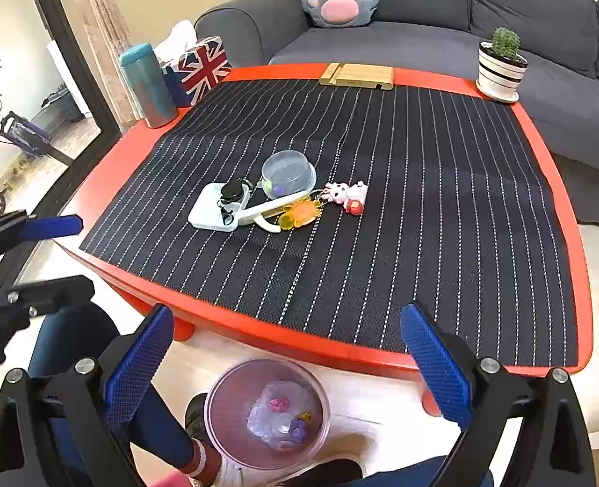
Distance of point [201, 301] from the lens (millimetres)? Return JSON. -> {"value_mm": 244}
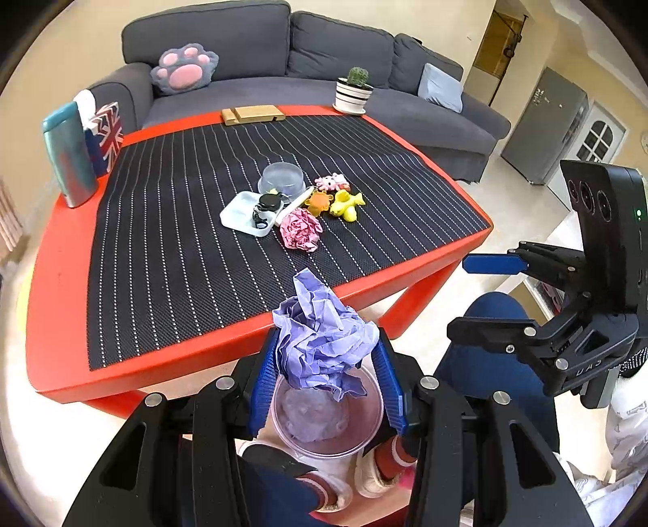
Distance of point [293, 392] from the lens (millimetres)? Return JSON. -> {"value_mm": 558}
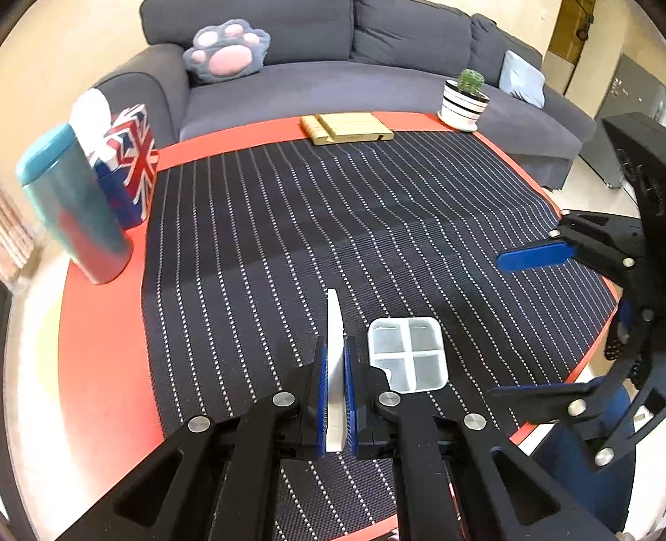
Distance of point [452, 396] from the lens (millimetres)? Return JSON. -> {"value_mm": 180}
